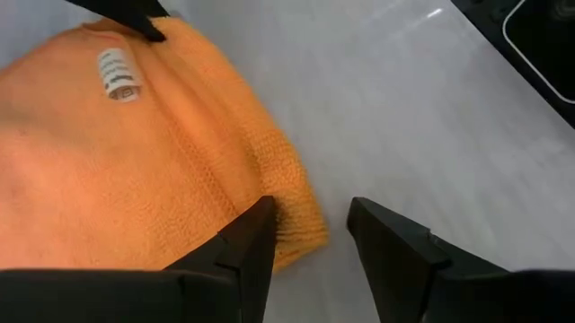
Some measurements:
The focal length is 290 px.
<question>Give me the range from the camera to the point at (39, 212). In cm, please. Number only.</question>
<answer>12.5</answer>
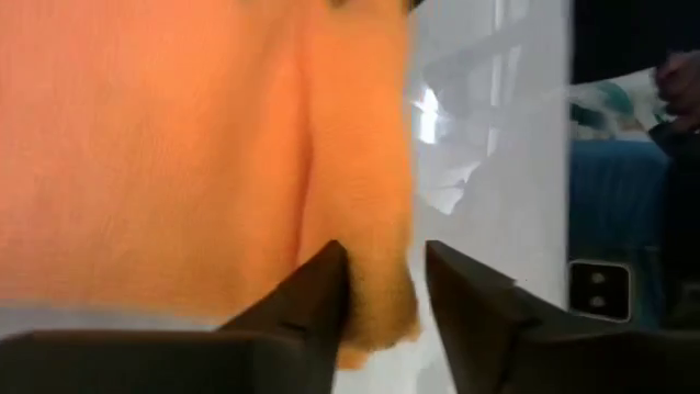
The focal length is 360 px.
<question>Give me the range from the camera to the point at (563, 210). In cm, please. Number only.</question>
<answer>30.0</answer>
